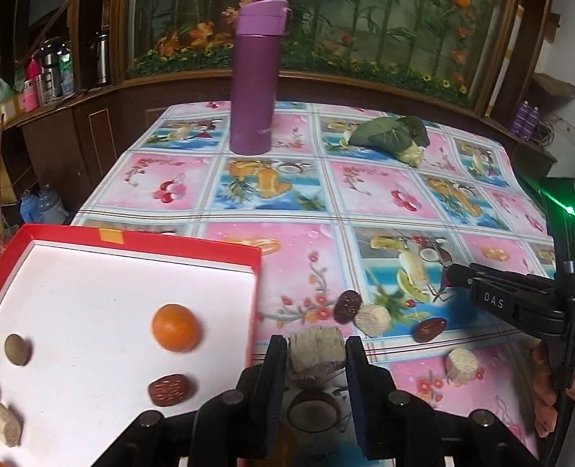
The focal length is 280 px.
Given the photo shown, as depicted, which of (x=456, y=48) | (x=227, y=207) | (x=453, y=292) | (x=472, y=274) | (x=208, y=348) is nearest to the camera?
(x=208, y=348)

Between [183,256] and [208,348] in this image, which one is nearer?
[208,348]

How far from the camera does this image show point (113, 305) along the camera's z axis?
0.184 meters

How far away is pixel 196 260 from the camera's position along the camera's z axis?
0.222 metres

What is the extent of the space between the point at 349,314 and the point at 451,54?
151.0cm

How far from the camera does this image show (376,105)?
116.0 centimetres

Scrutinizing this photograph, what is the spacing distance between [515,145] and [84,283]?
1.685 m

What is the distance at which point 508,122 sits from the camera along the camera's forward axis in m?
1.141

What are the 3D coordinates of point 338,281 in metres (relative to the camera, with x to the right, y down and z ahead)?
(0.043, 0.040, 0.233)

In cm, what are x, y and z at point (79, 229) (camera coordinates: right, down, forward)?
(-19.0, -1.0, 20.6)

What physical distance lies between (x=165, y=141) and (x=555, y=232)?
486 mm

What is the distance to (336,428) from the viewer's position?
14.1cm

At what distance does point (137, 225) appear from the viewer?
266mm

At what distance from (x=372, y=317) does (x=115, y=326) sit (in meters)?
0.188

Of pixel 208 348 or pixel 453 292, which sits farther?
pixel 453 292

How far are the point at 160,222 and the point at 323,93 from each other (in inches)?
42.91

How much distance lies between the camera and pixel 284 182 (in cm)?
34.5

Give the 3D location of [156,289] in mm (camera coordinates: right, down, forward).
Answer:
(-103, 41, 201)

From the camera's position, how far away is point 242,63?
0.311 meters

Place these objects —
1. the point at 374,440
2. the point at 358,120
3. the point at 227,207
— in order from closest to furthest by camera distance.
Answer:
1. the point at 374,440
2. the point at 227,207
3. the point at 358,120

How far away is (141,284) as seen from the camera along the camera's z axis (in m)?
0.203

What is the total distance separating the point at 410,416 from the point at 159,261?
0.218 meters

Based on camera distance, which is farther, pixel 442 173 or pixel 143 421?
pixel 442 173
